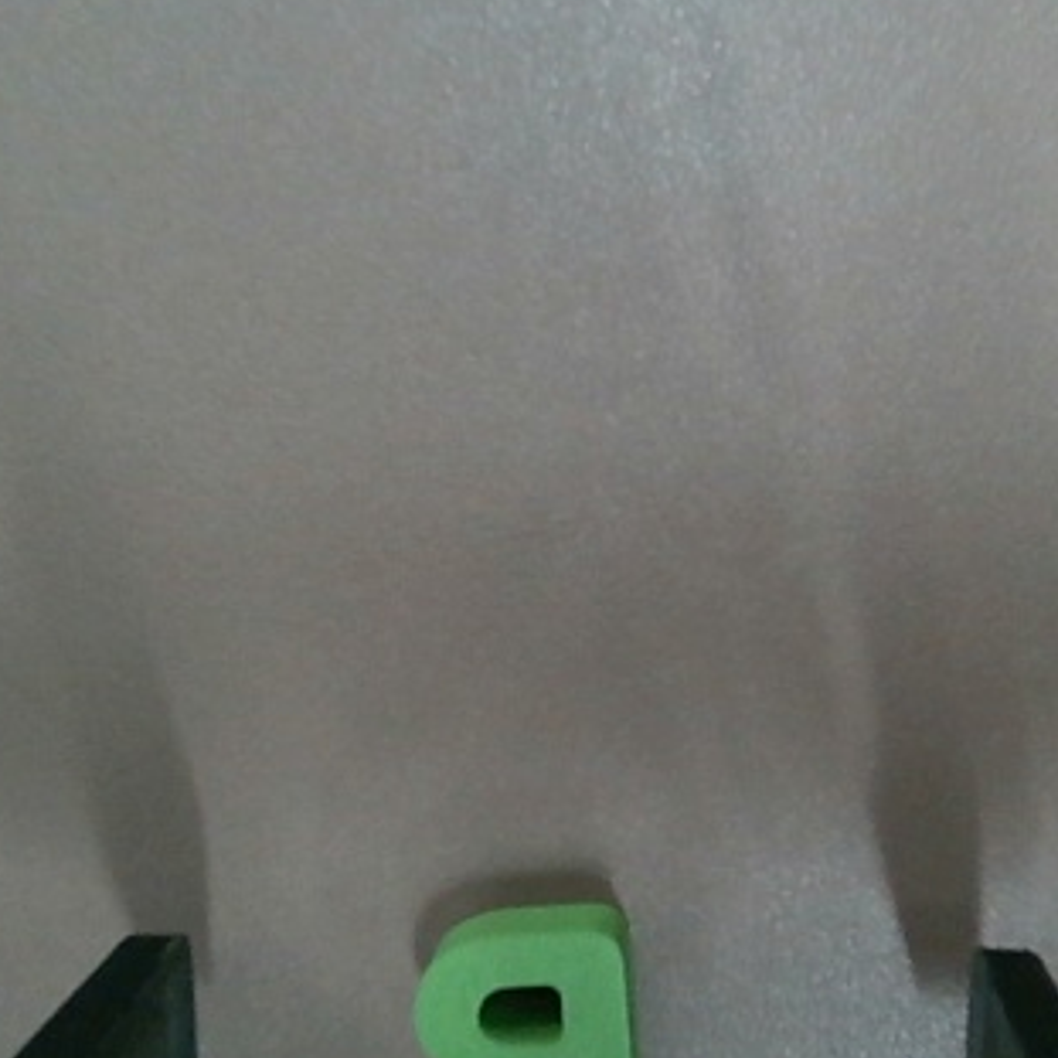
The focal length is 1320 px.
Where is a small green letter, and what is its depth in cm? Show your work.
Position in the image: (525, 1005)
Edges: (428, 1055), (632, 1042)
Apparent size = sqrt((632 - 428)^2 + (1055 - 1042)^2) = 204 px
Real size ≈ 2.4 cm
Depth = focal length * real size / apparent size = 1320 * 2.4 / 204 = 15.5 cm
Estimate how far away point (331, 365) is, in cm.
15.1
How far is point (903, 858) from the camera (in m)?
0.157
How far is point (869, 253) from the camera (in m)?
0.148
